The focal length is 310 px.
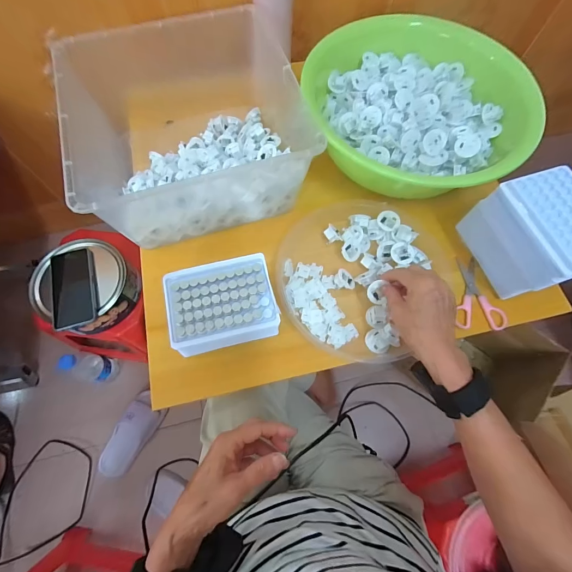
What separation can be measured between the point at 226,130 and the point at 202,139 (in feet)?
0.161

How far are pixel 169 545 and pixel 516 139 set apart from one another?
0.655m

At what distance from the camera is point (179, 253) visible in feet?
1.607

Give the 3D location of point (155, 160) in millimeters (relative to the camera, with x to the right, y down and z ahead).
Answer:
(-209, -201, 500)

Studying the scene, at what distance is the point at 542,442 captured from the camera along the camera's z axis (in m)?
0.682

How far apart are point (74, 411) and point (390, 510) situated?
84.0cm

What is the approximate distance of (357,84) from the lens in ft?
1.672

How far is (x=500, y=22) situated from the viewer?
73.1cm

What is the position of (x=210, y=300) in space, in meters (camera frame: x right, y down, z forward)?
(-0.093, 0.017, 0.381)

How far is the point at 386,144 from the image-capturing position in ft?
1.512

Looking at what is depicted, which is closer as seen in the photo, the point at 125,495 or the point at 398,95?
the point at 398,95

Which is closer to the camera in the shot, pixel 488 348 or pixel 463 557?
pixel 463 557

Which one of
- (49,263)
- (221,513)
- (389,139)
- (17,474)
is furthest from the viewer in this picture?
(17,474)

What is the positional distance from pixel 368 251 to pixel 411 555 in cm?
38.1

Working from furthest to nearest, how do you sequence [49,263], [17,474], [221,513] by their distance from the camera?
[17,474]
[49,263]
[221,513]

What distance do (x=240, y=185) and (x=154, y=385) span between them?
0.282 metres

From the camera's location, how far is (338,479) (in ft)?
1.426

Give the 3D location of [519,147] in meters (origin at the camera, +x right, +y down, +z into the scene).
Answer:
(0.327, -0.194, 0.450)

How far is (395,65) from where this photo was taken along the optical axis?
53.7 cm

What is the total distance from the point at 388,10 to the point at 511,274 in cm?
62.7

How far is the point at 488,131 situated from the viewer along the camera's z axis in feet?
1.655

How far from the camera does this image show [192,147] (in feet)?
1.678

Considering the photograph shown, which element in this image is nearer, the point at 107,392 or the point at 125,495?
the point at 125,495
